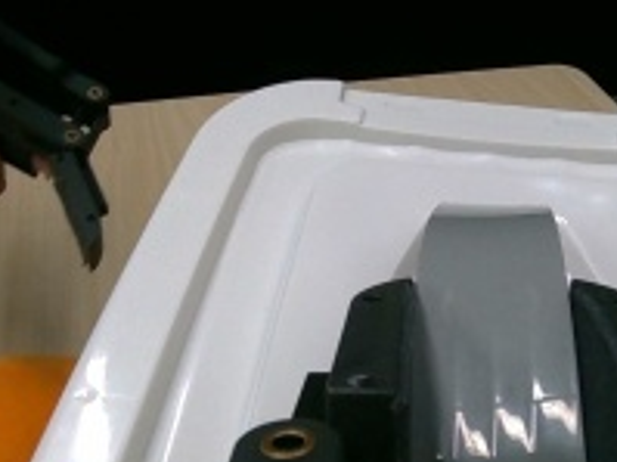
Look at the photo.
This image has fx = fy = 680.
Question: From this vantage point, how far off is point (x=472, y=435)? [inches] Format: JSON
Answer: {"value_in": 3.3}

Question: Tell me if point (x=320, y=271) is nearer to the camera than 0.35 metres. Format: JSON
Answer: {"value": true}

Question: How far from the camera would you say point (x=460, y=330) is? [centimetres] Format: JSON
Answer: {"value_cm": 9.4}

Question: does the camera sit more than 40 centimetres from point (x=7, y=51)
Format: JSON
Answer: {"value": false}

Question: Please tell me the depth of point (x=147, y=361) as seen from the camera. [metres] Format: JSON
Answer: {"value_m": 0.130}

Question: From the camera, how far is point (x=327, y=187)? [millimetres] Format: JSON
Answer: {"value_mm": 191}

